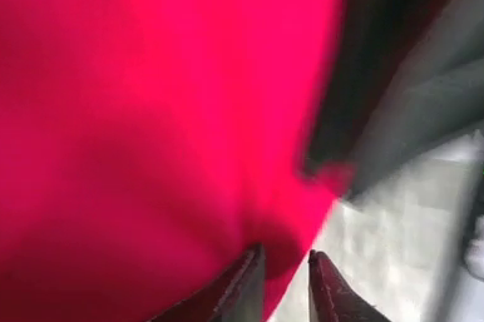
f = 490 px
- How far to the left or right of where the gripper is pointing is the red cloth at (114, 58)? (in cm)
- left 3.3 cm
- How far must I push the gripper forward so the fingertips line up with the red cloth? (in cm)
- roughly 0.6 cm
